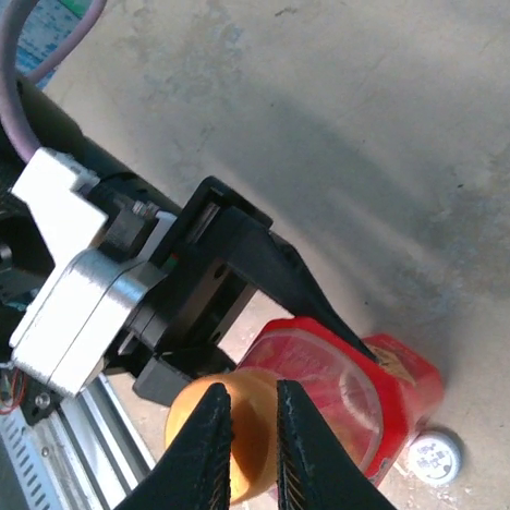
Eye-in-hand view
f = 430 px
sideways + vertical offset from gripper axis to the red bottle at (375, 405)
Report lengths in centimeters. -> Move 3.8 cm right and 3.1 cm down.
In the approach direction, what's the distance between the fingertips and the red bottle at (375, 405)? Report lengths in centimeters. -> Approximately 2.9 cm.
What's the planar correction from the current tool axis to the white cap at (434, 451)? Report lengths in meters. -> It's 0.111 m right and 0.153 m down.
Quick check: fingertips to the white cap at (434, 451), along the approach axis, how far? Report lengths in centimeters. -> Estimated 10.8 cm.
